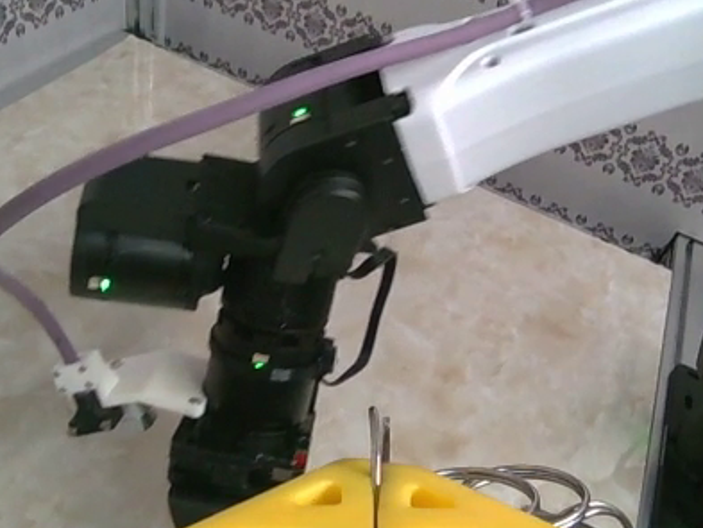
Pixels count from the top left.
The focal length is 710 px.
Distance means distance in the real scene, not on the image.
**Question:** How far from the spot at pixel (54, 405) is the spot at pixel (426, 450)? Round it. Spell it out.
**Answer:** twenty-eight centimetres

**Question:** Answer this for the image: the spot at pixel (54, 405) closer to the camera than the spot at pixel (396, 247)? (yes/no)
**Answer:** yes

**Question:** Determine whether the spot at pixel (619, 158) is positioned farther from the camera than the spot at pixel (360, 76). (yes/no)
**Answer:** yes

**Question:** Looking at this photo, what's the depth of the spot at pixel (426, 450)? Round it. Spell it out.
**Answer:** fifty-four centimetres

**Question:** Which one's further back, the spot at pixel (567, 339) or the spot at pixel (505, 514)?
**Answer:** the spot at pixel (567, 339)

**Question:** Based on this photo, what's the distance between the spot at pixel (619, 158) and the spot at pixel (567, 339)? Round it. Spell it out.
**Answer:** twenty-five centimetres

